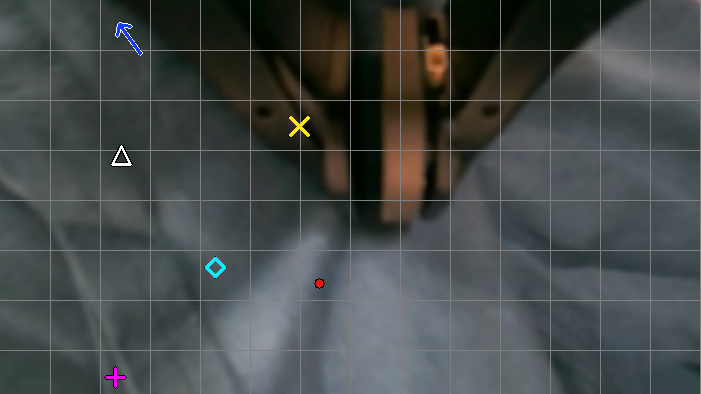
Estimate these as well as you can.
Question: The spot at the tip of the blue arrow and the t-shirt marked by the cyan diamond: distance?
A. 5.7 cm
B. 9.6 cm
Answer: A

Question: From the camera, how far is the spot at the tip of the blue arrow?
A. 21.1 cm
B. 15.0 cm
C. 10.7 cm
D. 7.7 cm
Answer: C

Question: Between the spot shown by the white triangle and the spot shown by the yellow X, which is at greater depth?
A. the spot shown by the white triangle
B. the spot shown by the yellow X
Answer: A

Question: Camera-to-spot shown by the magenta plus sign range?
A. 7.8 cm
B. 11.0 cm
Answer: B

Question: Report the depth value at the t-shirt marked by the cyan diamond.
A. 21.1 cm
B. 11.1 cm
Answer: B

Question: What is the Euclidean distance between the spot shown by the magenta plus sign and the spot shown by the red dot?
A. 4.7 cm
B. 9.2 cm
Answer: A

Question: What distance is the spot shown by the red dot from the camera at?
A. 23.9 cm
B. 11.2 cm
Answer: B

